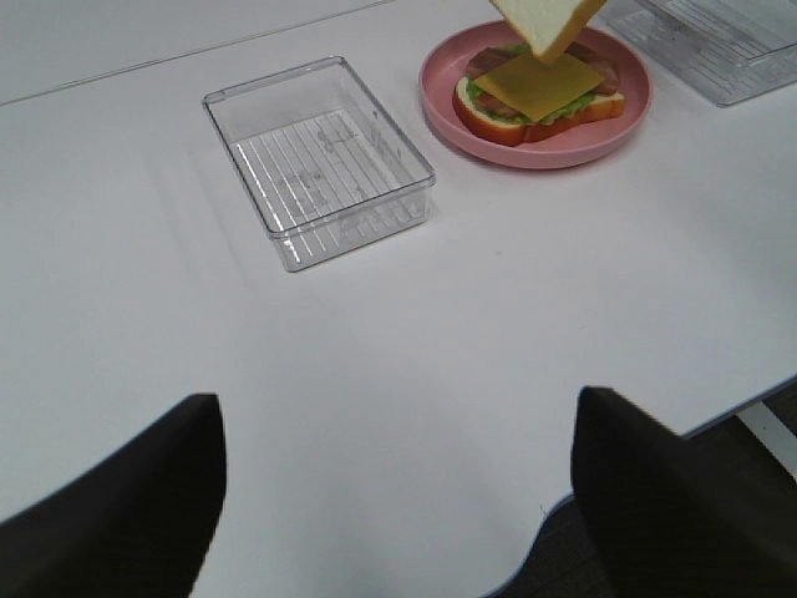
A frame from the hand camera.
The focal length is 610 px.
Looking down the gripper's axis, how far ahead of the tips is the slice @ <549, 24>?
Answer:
For the fingertips to be even with the slice @ <549, 24>, the arm must advance 40.0 cm.
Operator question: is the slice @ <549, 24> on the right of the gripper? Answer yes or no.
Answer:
yes
